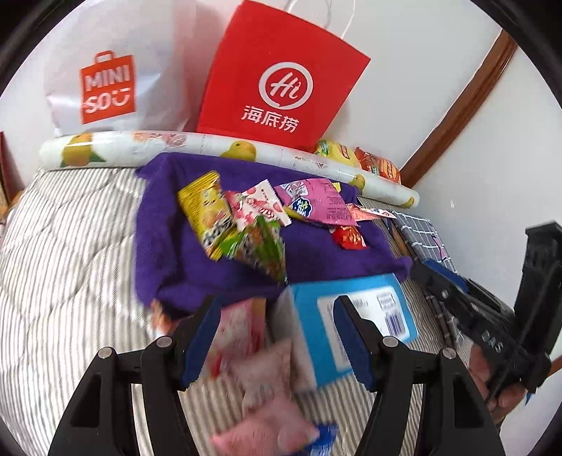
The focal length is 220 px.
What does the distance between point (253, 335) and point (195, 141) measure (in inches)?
9.87

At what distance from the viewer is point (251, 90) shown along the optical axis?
27.9cm

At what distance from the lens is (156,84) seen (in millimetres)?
201

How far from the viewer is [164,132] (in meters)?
0.24

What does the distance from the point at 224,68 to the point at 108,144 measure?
0.619 feet

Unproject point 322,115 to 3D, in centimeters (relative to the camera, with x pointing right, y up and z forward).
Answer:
(7.2, 20.0, 34.2)

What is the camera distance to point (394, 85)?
0.41 meters

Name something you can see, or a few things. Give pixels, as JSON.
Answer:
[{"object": "bed", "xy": [68, 245]}]

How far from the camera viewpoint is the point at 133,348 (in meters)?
0.13

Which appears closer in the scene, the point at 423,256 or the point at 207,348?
the point at 207,348

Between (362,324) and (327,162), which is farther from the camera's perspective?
(327,162)

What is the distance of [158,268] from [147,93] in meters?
0.23

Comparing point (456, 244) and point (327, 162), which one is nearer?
point (327, 162)

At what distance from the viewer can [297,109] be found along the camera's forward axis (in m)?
0.32

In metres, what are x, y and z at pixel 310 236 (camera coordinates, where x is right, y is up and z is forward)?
(0.041, -0.012, 0.301)

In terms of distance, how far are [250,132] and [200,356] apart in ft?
1.12

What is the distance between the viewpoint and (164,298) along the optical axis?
0.452ft

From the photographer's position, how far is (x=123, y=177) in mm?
240
